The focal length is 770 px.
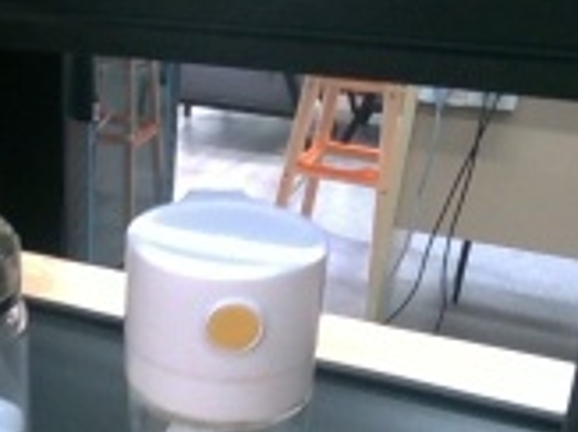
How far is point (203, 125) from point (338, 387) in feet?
11.118

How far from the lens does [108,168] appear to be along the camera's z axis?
6.878 feet

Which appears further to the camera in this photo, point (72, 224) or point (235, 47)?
point (72, 224)

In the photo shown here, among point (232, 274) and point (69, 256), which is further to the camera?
point (69, 256)

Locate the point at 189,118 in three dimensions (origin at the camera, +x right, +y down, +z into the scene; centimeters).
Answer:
(-49.3, -47.6, 382.6)

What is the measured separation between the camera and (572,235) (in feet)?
5.268

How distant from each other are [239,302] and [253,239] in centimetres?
2.7

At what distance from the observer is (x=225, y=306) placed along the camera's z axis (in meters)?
0.206

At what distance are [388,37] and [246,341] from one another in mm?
179

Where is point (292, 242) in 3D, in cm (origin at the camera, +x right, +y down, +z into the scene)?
(0.0, 0.8, 22.8)

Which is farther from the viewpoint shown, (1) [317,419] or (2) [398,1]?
(1) [317,419]

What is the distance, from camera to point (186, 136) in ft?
11.581

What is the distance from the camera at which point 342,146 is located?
238.3 centimetres

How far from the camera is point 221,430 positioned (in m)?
0.222

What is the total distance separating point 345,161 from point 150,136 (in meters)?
0.599

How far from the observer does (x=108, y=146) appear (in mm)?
2086

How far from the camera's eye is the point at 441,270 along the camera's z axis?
7.713 ft

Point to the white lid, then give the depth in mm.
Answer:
(221, 398), 217 mm
